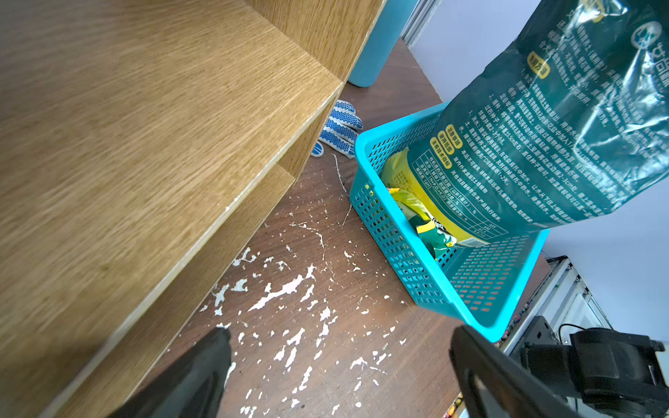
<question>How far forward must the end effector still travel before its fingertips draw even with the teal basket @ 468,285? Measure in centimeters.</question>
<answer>~19.4 cm.</answer>
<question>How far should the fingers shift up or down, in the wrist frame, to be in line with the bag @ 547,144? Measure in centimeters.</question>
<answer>Up 3.2 cm.</answer>
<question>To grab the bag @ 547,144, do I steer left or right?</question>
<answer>Right.</answer>
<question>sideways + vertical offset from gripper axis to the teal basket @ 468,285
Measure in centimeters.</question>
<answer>Right 19.1 cm, then down 16.2 cm.</answer>
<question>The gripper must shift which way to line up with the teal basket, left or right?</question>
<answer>Right.</answer>
